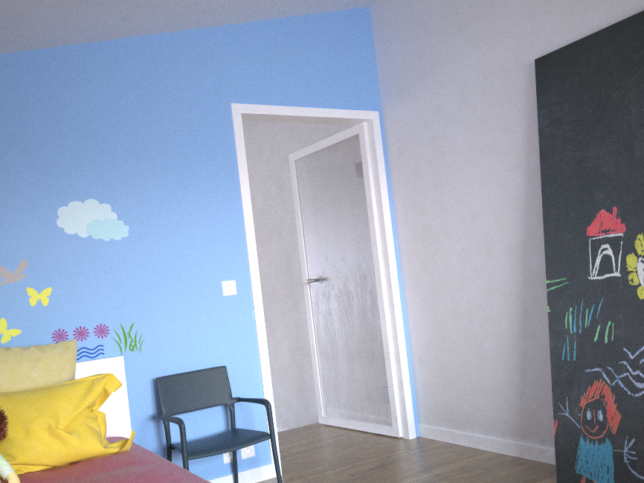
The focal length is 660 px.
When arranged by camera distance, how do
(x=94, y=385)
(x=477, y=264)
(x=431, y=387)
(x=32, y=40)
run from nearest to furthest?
(x=94, y=385)
(x=32, y=40)
(x=477, y=264)
(x=431, y=387)

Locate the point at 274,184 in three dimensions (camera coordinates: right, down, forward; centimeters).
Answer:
(-41, -49, 572)

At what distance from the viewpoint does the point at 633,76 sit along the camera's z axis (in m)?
2.77

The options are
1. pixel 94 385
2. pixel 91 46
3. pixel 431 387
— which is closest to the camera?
pixel 94 385

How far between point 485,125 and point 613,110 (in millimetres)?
832

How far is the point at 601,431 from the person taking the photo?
2.80 meters

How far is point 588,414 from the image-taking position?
2859 mm

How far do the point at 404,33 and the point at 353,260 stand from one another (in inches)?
58.8

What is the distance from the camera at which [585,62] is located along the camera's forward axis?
298cm

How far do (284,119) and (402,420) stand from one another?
6.70 ft

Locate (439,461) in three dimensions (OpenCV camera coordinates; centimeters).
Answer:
(65, 122, 358)

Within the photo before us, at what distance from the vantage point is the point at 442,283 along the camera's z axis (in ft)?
12.9

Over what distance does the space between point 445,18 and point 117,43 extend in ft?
5.91

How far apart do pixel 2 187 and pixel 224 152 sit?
1.15 m

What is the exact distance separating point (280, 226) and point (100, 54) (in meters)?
2.49

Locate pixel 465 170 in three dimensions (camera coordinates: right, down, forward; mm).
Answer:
(811, -397, 3720)

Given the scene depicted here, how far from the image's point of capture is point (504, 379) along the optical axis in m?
3.54

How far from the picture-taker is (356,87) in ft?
14.0

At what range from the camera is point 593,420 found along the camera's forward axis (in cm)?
283

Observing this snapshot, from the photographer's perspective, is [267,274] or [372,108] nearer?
[372,108]

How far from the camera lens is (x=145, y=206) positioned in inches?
137

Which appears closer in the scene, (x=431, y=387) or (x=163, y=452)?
(x=163, y=452)
